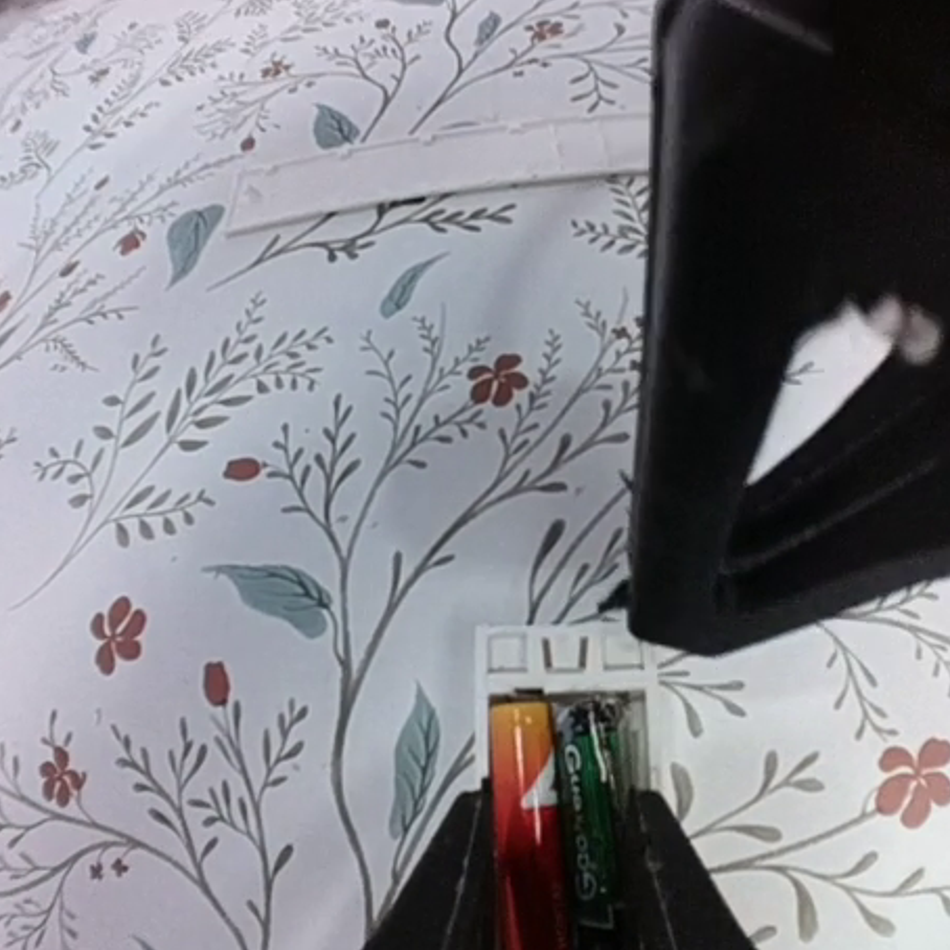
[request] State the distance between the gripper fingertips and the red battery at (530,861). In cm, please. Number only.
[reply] 0.8
